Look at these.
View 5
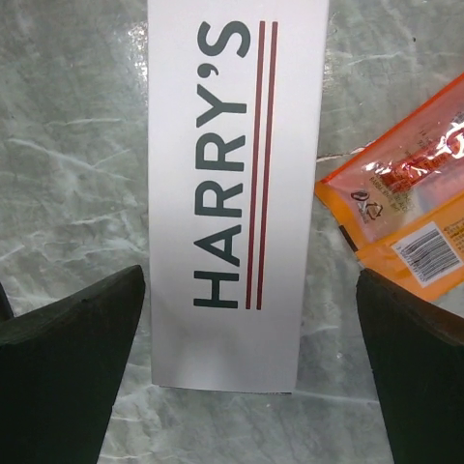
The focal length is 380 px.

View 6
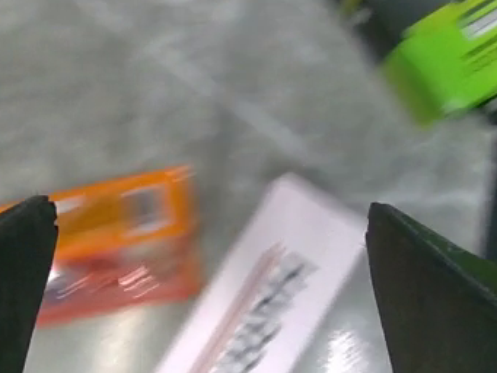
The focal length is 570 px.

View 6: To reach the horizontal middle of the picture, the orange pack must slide right.
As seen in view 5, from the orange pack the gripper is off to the left.
